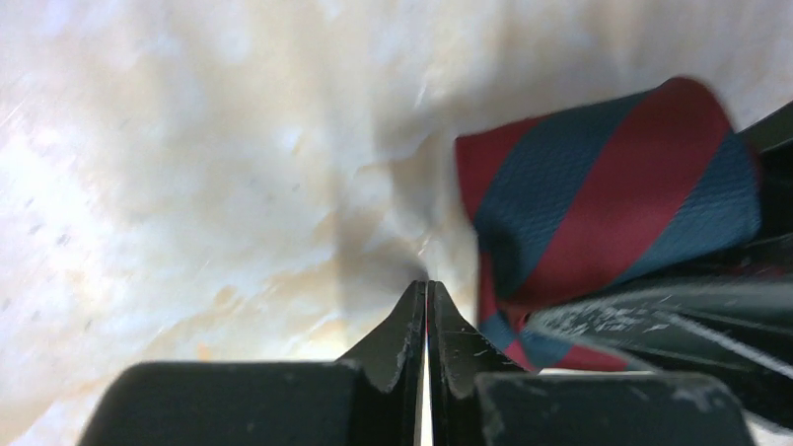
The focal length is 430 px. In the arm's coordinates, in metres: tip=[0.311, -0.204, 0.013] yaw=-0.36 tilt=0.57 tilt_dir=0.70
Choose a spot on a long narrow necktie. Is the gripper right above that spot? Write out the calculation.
Long narrow necktie: pixel (608, 186)
Spot straight below the gripper: (421, 286)
Error right in the picture ≈ 0.029 m
Error up in the picture ≈ 0.047 m
Picture right, in the arm's axes = (cos(yaw), sin(yaw)) = (cos(-0.36), sin(-0.36)) = (0.936, -0.352)
Picture up, in the arm's axes = (-sin(yaw), cos(yaw)) = (0.352, 0.936)
Move = error right · picture right + error up · picture up = 0.029 · (0.936, -0.352) + 0.047 · (0.352, 0.936) = (0.044, 0.034) m
Goal = tip + move = (0.311, -0.204) + (0.044, 0.034) = (0.355, -0.170) m
Length of the move = √(0.044² + 0.034²) = 0.056 m
Lined up (within 0.02 m)? 0.056 ≥ 0.02, so no
